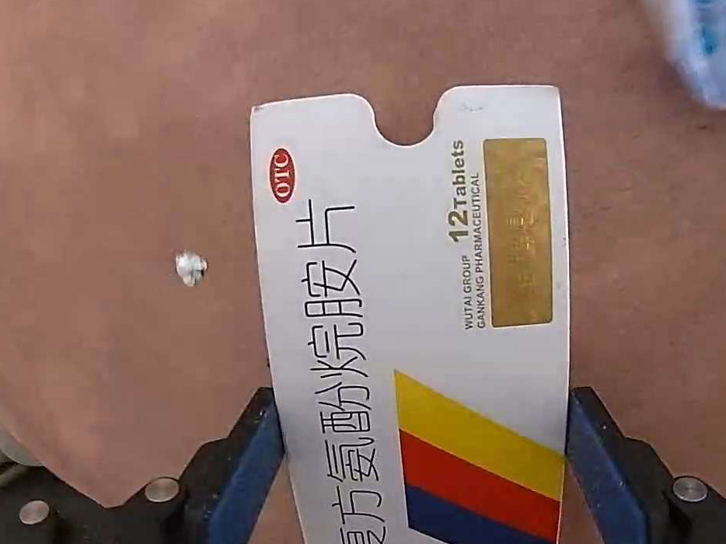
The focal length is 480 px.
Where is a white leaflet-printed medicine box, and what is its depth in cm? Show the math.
Location: (413, 270)
Endpoints: (269, 360), (568, 340)
Size in the image = √((568 - 269)² + (360 - 340)²) = 300 px
Physical size ≈ 7.4 cm
Distance from the camera = focal length · physical size / size in the image = 480 · 7.4 / 300 = 11.8 cm
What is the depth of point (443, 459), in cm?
11.8
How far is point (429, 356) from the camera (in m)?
0.115
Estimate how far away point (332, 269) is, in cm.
10.8
